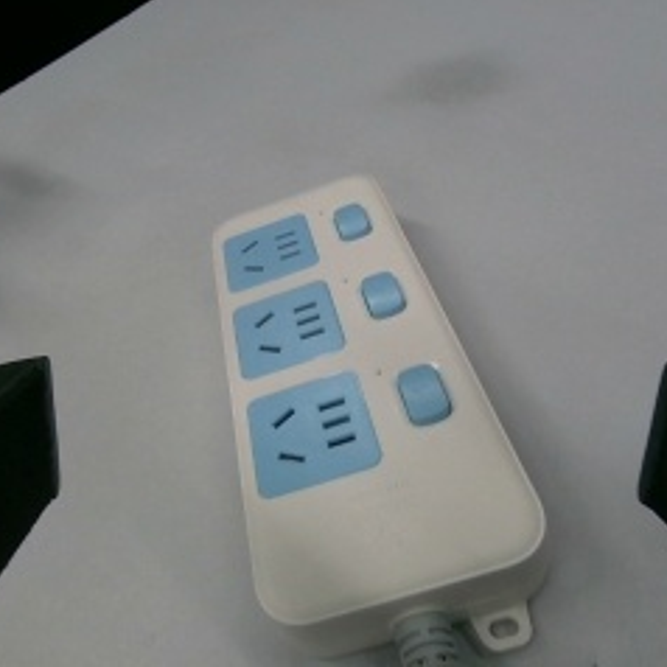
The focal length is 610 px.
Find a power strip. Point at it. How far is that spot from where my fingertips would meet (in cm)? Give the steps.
Where the fingertips would meet: pixel (333, 366), depth ≈ 11.2 cm
Power strip: pixel (396, 519), depth ≈ 14.6 cm
Forward = object depth - fingertip depth = 14.6 - 11.2 = 3.4 cm
Right of the fingertips ≈ 1.8 cm
Down from the fingertips ≈ 3.9 cm
Distance = sqrt(forward^2 + right^2 + down^2) = sqrt(3.4^2 + 1.8^2 + 3.9^2) = 5.5 cm
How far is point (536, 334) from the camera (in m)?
0.204
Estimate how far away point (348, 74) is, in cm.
37.1
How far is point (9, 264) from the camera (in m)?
0.345
